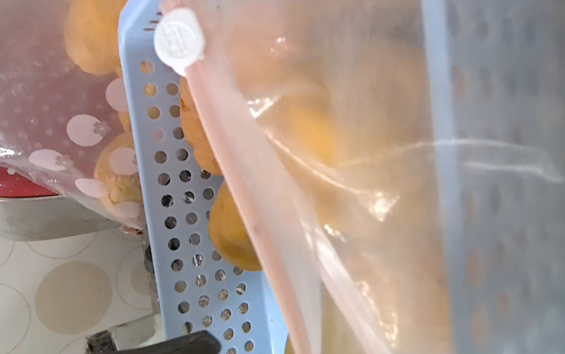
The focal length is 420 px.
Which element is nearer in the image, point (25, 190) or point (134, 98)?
point (134, 98)

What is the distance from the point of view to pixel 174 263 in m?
0.316

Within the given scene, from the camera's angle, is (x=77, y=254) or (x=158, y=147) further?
(x=77, y=254)

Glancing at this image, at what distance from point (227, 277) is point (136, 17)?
179 mm

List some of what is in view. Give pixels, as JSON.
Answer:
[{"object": "zipper bag", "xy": [366, 151]}]

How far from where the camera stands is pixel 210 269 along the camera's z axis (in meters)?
0.322

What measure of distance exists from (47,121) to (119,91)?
55mm

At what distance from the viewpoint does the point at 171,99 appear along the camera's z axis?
1.020 feet

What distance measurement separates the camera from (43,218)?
0.472 metres

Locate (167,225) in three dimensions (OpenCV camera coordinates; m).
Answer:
(-0.083, 0.034, 0.313)

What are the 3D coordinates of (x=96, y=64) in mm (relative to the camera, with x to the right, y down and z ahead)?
(-142, -79, 338)

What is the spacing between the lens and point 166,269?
1.015 ft

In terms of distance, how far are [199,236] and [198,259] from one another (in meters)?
0.017

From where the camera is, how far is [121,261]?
70.8 centimetres

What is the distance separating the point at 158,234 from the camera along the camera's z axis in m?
0.306

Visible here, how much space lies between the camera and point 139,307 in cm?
72.0

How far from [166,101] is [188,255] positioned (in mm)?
106

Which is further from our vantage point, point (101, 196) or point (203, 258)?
point (101, 196)
